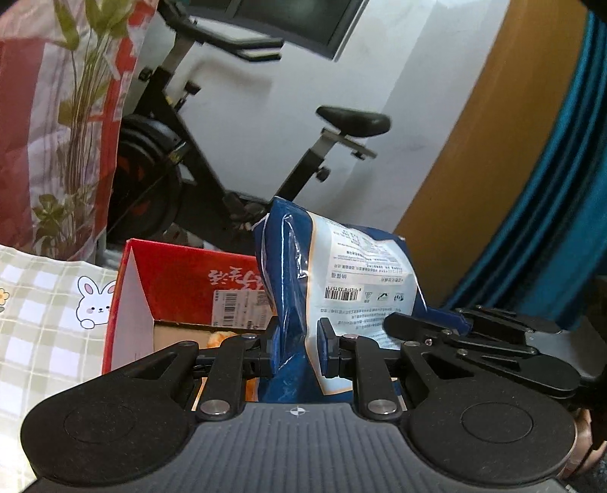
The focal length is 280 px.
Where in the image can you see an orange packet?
[222,338]

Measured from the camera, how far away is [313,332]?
0.504ft

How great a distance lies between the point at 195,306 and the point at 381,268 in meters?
0.229

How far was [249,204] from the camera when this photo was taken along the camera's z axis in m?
0.863

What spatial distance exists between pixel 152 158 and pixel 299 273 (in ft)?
2.895

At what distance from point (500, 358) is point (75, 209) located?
85.9 centimetres

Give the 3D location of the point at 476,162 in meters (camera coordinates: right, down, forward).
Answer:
(0.465, -0.245, 0.606)

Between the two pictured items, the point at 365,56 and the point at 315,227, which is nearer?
the point at 315,227

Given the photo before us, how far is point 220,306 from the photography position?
32.9 cm

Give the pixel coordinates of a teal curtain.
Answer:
(562,212)

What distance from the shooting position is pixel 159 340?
0.300 m

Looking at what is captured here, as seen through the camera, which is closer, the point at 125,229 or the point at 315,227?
the point at 315,227

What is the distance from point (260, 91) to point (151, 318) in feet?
3.353

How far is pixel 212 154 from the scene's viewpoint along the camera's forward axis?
1.122 metres

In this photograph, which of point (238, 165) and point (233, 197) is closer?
point (233, 197)

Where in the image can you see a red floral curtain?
(57, 124)

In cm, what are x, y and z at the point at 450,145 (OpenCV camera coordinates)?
(39.5, -28.8, 62.5)

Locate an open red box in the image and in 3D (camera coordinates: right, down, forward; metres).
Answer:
(182, 288), at (-0.129, 0.036, 0.297)

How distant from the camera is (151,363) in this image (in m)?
0.079

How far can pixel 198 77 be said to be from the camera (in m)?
0.937

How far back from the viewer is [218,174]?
1171 millimetres
